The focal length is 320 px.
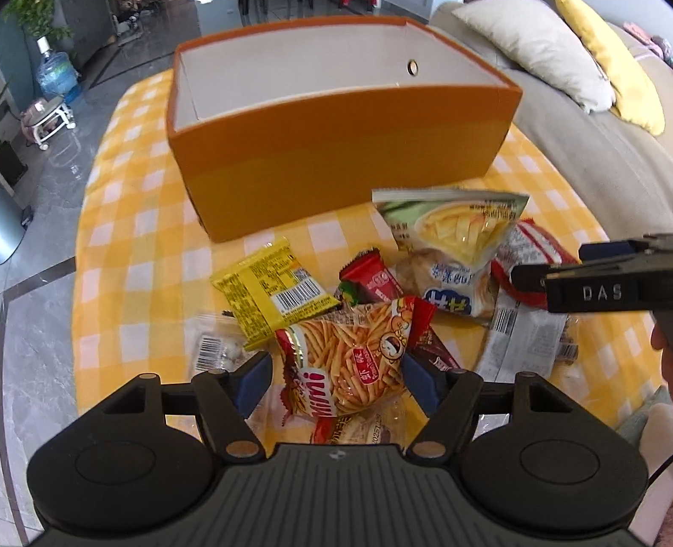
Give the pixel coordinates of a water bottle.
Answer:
[55, 74]

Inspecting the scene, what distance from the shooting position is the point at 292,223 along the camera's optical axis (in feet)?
0.88

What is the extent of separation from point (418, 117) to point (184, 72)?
0.26m

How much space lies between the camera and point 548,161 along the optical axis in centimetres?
34.9

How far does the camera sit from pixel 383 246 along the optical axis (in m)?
0.26

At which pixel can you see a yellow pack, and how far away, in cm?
(272, 291), 21.1 cm

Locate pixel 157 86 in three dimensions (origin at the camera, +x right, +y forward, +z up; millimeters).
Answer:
(-314, 421, 331)

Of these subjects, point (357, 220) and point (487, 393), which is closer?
point (487, 393)

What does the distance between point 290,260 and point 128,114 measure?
41.2cm

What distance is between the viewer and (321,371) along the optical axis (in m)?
0.15

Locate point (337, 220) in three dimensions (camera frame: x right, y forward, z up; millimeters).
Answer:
(1, 271, 45)

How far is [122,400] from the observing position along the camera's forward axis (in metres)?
0.07

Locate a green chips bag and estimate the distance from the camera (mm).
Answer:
[455,219], 186 mm

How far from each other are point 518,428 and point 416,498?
3.2 centimetres

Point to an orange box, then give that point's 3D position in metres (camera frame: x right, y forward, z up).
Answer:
(336, 138), at (0.000, 0.209, 0.095)

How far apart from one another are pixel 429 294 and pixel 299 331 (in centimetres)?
9.8

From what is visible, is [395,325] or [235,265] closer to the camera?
[395,325]

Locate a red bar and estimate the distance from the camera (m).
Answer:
(374, 278), 0.204 m

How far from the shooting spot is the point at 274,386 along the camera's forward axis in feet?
0.66

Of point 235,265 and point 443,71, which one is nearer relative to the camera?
point 235,265

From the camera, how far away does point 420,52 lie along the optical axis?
0.33 meters

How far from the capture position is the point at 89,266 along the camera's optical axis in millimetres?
235
